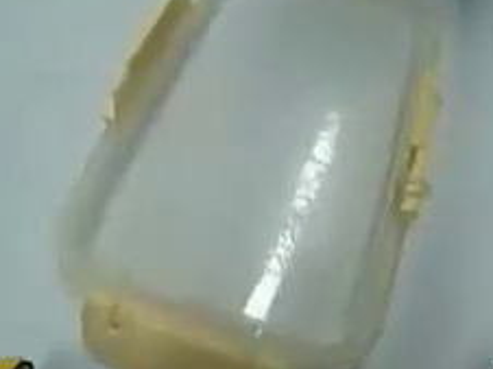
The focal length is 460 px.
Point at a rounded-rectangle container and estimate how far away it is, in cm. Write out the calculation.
Location: (245, 199)
Endpoints: (108, 121), (410, 220)
Span in pixels = √((410 - 108)² + (220 - 121)²) = 318 px
True span ≈ 11.9 cm
Depth = focal length · true span / span in pixels = 460 · 11.9 / 318 = 17.2 cm
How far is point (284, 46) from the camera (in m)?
0.192
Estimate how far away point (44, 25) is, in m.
0.196
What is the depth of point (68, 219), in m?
0.151
